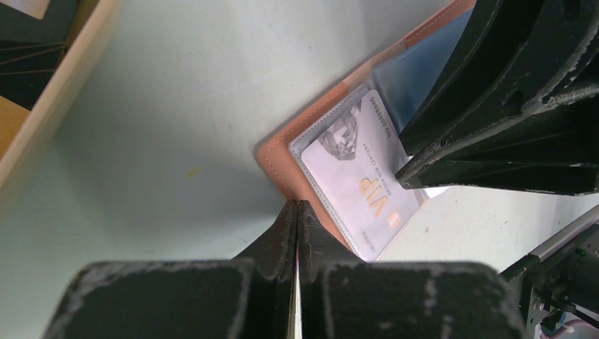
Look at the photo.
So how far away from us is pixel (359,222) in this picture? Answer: Approximately 6.6 in.
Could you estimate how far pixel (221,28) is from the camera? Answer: Approximately 4.7 in.
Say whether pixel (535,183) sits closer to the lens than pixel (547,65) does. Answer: Nope.
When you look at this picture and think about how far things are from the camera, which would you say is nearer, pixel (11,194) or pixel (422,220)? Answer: Pixel (11,194).
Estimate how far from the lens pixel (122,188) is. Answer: Approximately 4.5 in.
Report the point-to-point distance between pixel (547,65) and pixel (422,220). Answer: Approximately 5.8 in.
